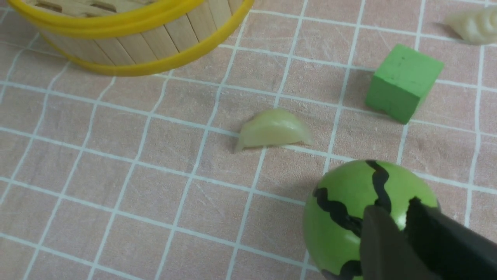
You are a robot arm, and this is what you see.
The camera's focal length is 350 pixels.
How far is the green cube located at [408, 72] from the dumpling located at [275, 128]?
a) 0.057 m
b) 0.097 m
b
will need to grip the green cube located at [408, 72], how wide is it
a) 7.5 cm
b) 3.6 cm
b
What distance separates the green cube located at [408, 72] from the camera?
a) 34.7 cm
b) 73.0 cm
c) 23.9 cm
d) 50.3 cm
c
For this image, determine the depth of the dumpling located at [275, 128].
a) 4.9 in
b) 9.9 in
b
